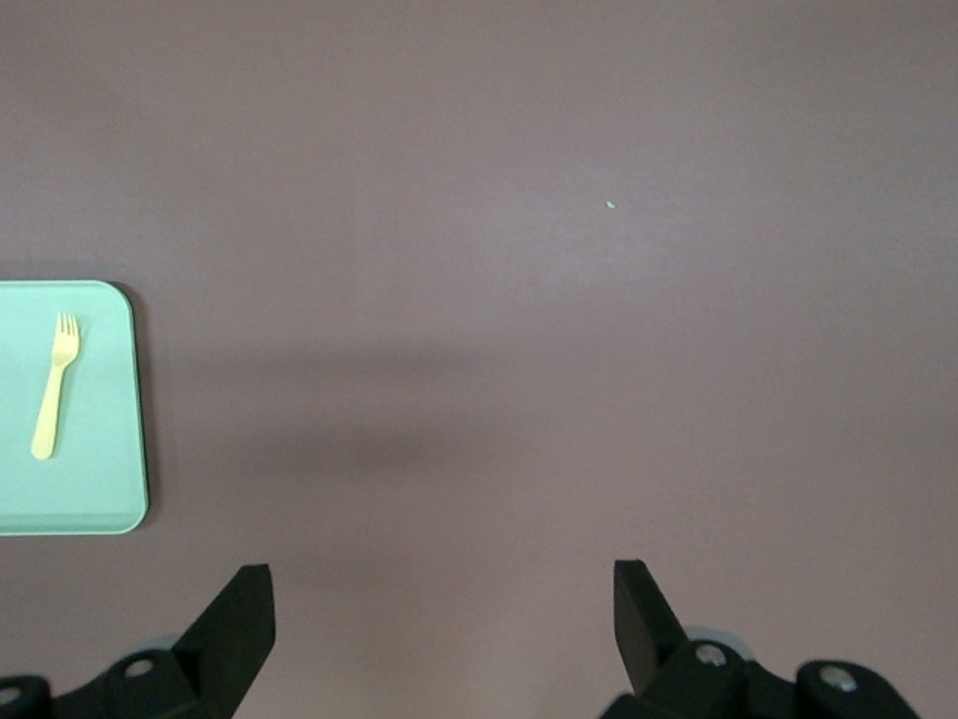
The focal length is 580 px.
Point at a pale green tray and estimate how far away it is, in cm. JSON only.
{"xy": [87, 490], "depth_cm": 60.9}
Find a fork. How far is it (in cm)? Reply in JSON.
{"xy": [68, 333], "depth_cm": 58.5}
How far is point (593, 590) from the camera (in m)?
0.63
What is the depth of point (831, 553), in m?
0.62
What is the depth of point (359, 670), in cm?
64.1
